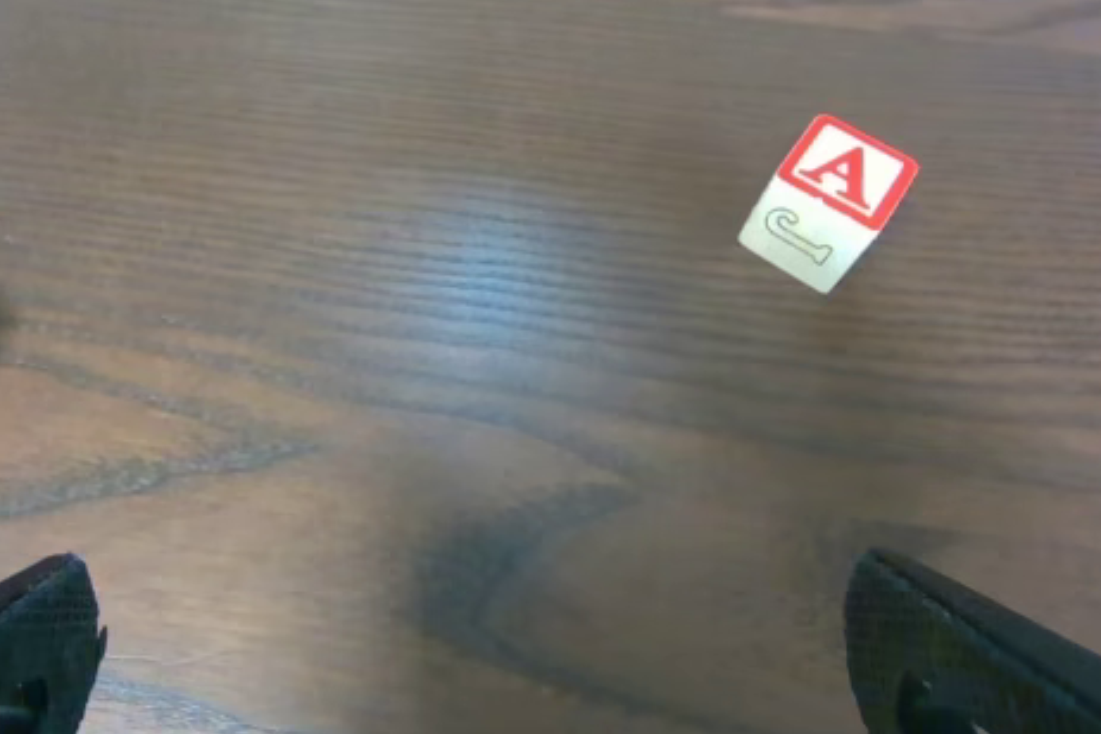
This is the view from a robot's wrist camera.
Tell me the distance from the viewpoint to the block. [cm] around 19.6 centimeters
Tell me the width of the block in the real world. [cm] around 2.9 centimeters
